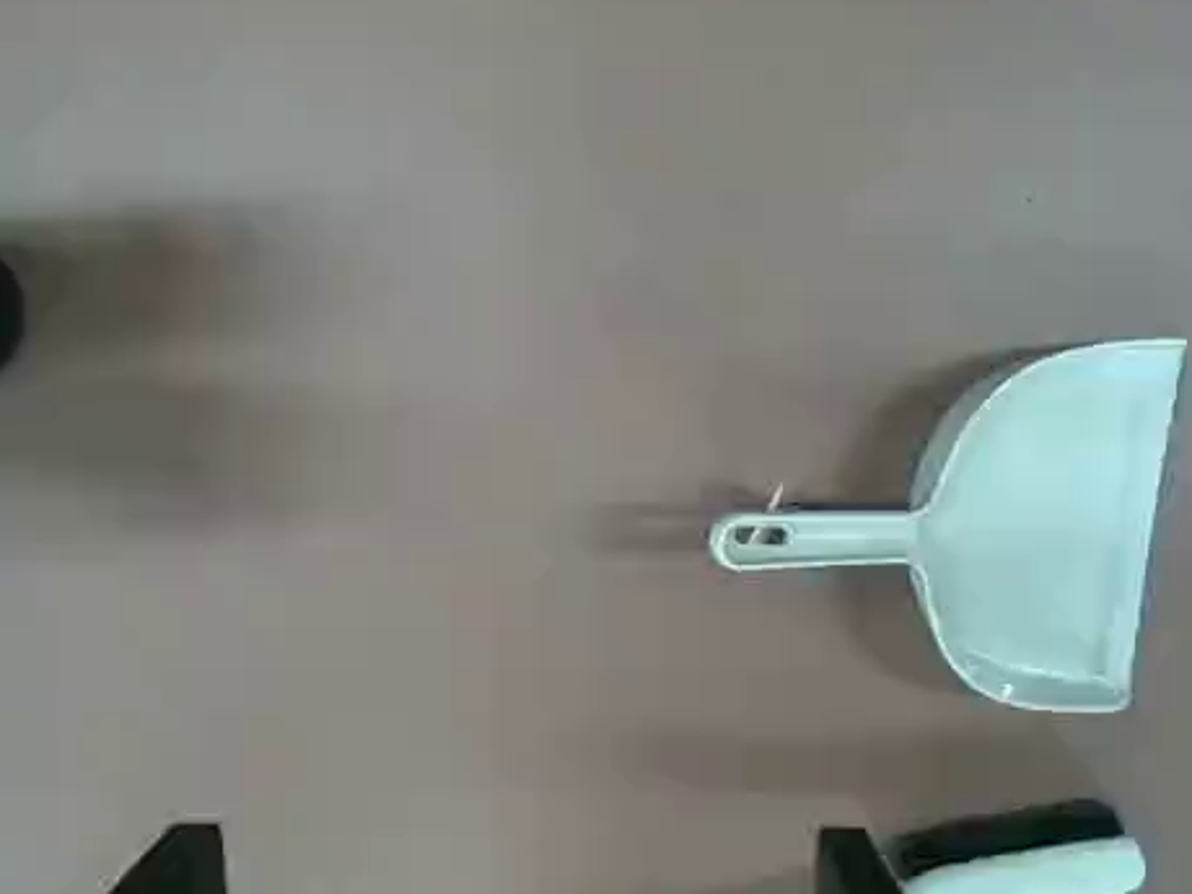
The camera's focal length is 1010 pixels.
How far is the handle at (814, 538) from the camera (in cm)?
60.6
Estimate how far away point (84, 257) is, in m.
0.598
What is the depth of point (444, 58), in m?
0.572
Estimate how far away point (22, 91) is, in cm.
57.7
